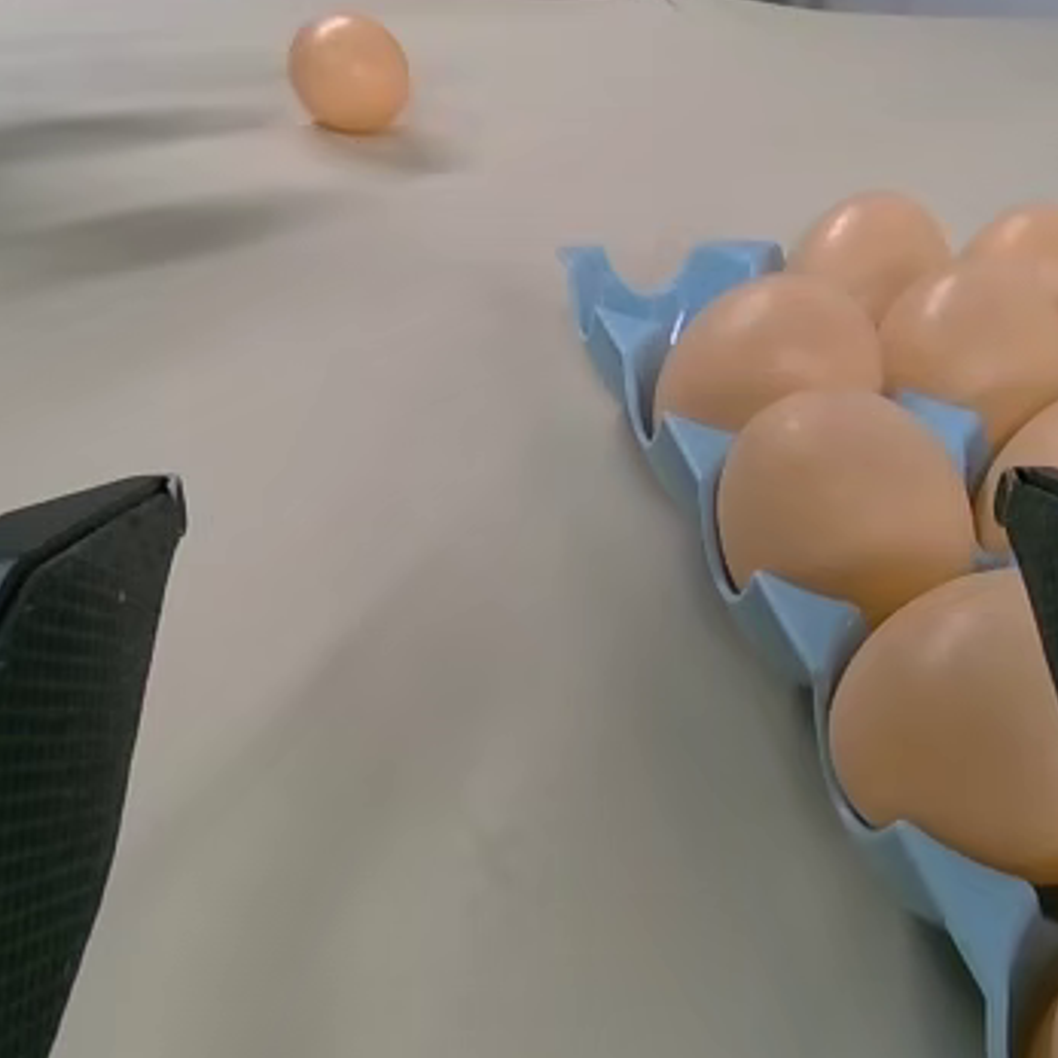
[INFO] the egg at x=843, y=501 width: 0.042 m
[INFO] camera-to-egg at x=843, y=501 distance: 0.196 m
